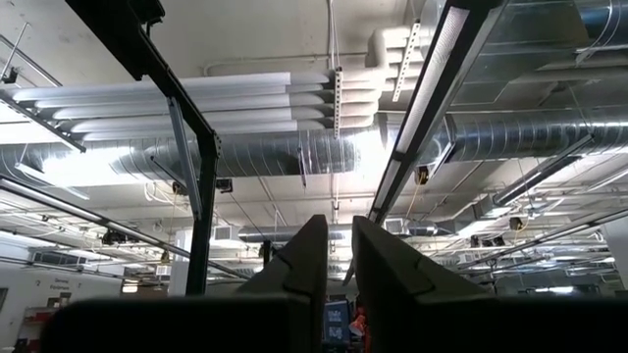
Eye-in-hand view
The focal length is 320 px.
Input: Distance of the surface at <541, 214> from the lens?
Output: Approximately 16.5 feet
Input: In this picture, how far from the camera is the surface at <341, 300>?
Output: Approximately 10.0 feet
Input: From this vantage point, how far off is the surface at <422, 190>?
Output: Approximately 14.8 feet
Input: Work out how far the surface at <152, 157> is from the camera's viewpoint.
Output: Approximately 8.8 feet
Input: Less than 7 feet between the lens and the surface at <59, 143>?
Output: No
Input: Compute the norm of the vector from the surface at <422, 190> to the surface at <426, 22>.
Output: Approximately 10.2 feet
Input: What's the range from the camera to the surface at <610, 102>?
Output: Approximately 9.0 feet
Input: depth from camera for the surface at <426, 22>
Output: Approximately 5.7 feet
